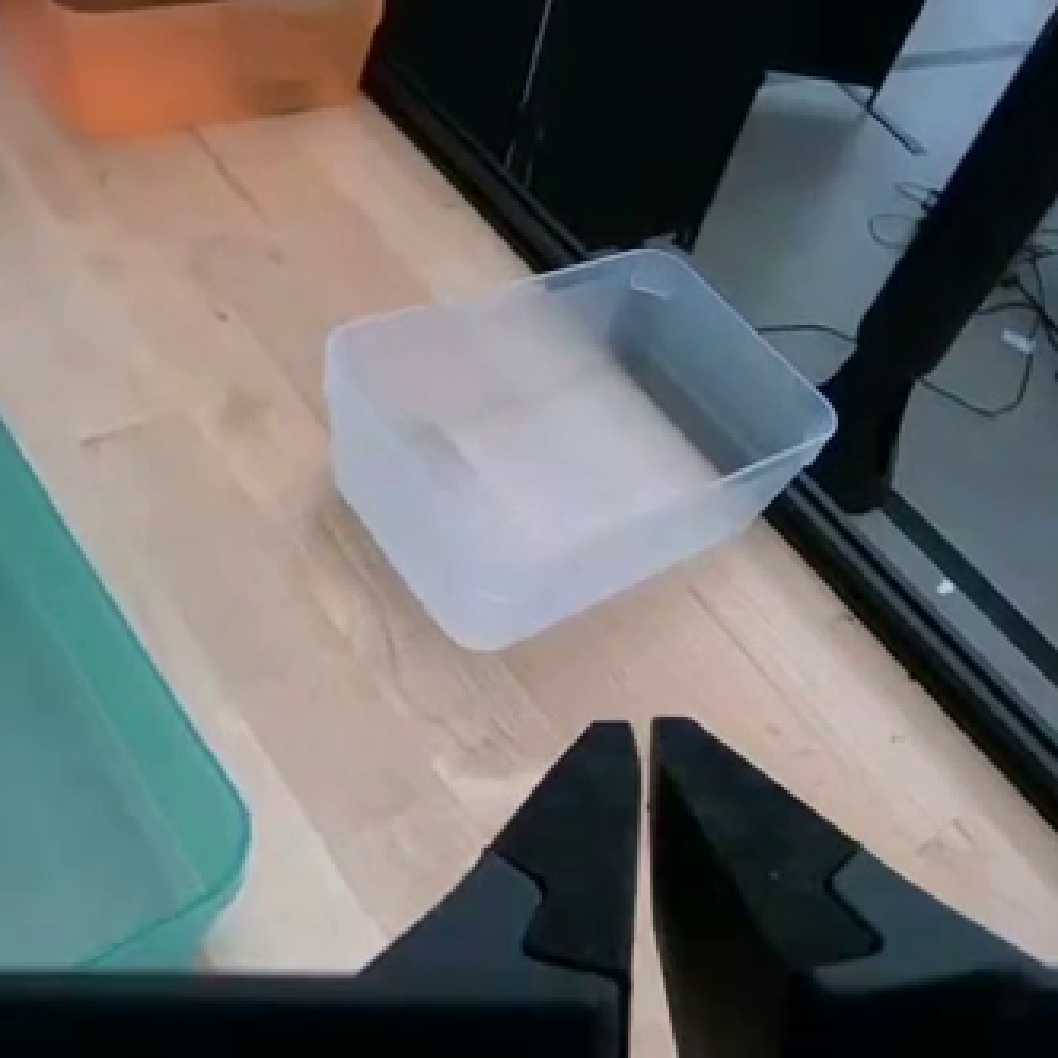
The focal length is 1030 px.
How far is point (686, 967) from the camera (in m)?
0.084
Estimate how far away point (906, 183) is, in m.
2.608
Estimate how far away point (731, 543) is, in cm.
46.2
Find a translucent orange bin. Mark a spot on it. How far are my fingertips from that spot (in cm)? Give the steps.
Where the fingertips would meet: at (638, 753), depth: about 10.9 cm
Translucent orange bin: at (138, 65), depth: about 50.3 cm
Ahead = object depth - fingertip depth = 50.3 - 10.9 = 39.4 cm
Right of the fingertips: about -20.7 cm
Down from the fingertips: about -27.1 cm
Distance = sqrt(ahead^2 + right^2 + down^2) = sqrt(39.4^2 + (-20.7)^2 + (-27.1)^2) = 52.1 cm
